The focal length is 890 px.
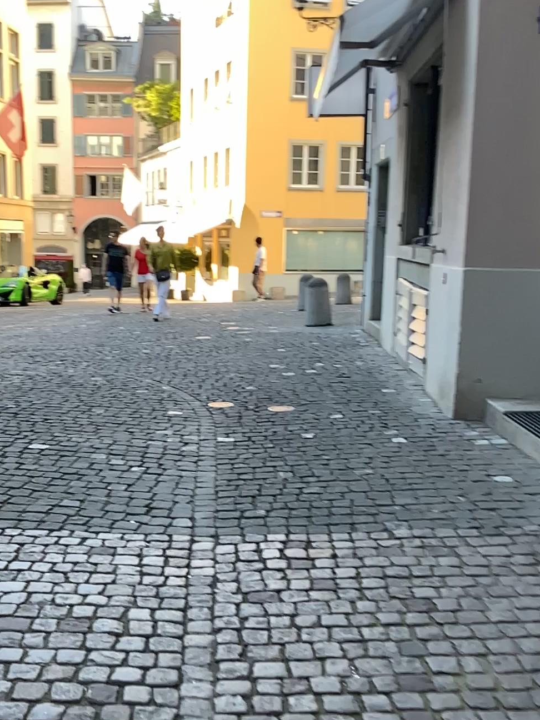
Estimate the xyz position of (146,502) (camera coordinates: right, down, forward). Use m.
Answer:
(-0.58, 0.67, 4.14)

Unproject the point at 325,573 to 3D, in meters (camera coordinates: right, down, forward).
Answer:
(0.21, 0.80, 3.31)

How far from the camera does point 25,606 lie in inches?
115

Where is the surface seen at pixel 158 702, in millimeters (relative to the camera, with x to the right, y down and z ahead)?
(-303, 935, 2381)

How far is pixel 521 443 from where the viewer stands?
5021 millimetres

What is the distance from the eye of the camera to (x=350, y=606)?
119 inches

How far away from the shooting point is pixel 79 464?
15.4 feet

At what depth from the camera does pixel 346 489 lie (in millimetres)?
4345

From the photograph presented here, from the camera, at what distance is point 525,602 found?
302cm

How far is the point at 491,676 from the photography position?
251 cm

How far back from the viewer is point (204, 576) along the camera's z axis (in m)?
3.28

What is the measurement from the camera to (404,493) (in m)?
4.26
